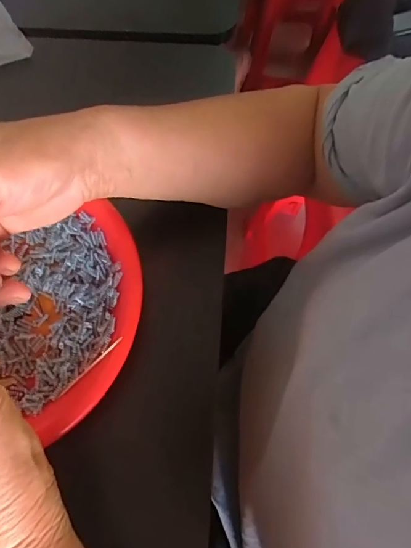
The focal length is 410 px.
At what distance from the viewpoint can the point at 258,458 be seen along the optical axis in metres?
0.333

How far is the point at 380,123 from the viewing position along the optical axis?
0.269 m

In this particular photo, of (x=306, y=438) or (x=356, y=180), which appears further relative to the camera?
(x=356, y=180)

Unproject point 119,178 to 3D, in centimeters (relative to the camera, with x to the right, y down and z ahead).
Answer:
(-5.8, -6.4, 25.9)

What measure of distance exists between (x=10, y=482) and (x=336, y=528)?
0.165 meters

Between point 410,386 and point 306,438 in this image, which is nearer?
point 410,386

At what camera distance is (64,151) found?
0.214m

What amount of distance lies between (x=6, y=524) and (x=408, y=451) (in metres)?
0.185

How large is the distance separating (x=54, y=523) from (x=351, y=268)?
21.9 cm

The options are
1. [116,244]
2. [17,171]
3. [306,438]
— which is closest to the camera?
[17,171]

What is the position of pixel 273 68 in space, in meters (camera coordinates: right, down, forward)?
(0.216, -0.696, 1.374)

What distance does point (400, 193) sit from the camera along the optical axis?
0.252 meters

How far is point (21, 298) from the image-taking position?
231 millimetres

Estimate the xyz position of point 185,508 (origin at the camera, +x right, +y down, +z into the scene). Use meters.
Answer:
(-0.021, 0.189, 0.353)

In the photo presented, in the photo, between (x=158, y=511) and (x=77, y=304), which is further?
(x=158, y=511)

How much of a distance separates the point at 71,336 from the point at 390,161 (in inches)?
9.41

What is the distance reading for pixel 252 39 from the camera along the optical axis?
4.064ft

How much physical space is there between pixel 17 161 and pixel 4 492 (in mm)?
150

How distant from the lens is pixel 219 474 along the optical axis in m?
0.406

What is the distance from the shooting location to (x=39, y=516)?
0.182m

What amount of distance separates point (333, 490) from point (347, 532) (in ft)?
0.062

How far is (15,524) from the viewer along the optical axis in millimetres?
172

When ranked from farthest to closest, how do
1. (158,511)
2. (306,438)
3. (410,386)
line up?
(158,511) → (306,438) → (410,386)
